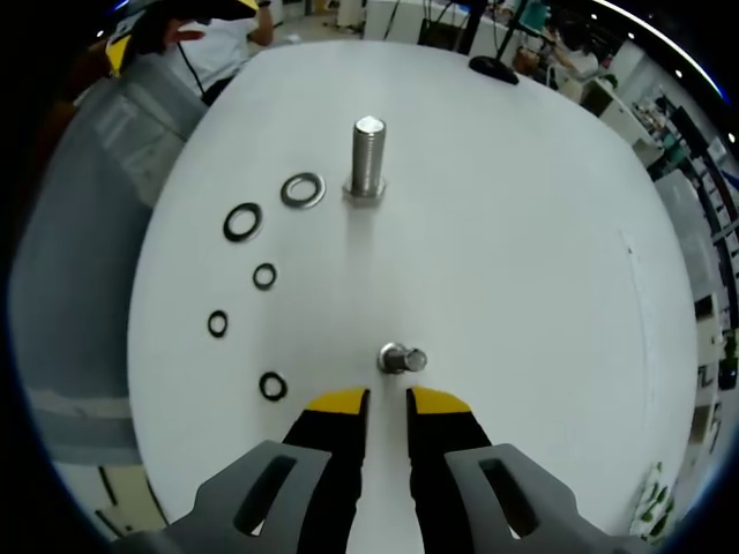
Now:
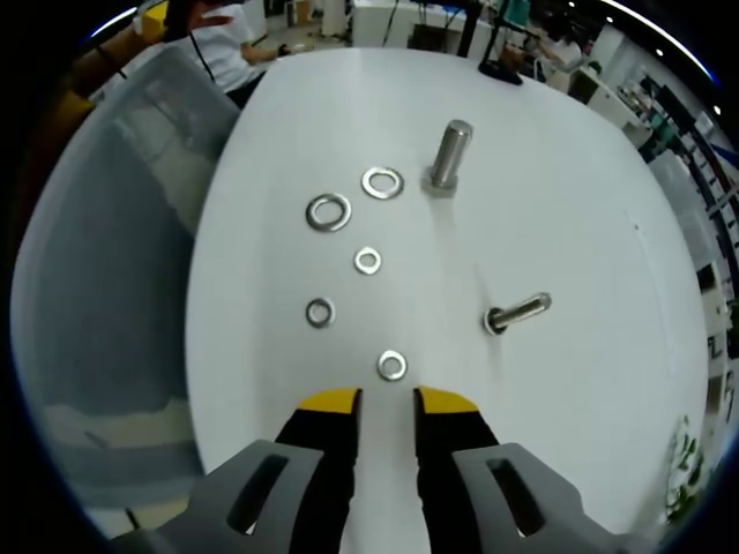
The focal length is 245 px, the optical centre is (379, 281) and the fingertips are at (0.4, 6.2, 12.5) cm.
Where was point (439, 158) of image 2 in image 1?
[353, 164]
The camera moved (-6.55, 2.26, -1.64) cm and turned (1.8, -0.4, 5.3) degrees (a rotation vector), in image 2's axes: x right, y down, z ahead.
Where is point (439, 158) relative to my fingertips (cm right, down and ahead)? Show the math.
Match in image 1: (353, 164)
Lens distortion: too large to triangulate
Estimated depth ≈ 16.4 cm
Right of the camera ≈ 4.5 cm
Down from the camera ≈ -9.3 cm
Offset = (right, down, depth) - fingertips = (4.5, -9.3, 16.4) - (0.4, 6.2, 12.5) = (4.1, -15.5, 3.9) cm
Between the fingers? no
